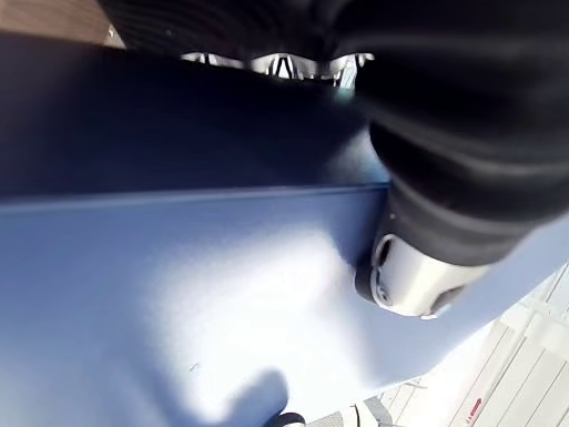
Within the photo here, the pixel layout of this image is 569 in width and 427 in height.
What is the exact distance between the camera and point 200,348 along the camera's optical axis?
0.326 feet

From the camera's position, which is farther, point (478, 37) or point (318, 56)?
point (318, 56)

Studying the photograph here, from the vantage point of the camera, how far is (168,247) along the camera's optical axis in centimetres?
6.9

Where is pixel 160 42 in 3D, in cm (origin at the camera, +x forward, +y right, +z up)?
(9.9, -3.5, 4.8)

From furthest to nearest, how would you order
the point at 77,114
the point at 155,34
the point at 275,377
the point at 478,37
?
the point at 275,377
the point at 155,34
the point at 77,114
the point at 478,37

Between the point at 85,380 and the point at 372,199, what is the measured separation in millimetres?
89

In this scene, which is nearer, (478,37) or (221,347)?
(478,37)

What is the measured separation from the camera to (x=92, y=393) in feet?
0.312

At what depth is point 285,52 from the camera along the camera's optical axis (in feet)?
0.290

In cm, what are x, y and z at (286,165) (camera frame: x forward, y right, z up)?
(7.7, 0.1, 1.1)

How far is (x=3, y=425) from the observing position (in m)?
0.092

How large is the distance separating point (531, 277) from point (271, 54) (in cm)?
16.9

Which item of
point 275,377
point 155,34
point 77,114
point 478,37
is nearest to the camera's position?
point 478,37

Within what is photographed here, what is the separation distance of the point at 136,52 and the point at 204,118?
0.036 m

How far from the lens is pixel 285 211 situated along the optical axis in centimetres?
7.4

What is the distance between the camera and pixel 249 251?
0.079m

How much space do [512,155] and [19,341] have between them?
0.100 meters

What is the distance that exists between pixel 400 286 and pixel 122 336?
2.81 inches

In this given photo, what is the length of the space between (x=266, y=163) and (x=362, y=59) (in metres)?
0.029

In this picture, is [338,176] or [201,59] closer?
[338,176]

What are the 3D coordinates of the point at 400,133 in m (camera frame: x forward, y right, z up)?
(0.064, 0.022, 0.015)

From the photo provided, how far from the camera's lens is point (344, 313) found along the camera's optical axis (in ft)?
0.388

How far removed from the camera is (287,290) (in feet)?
0.314
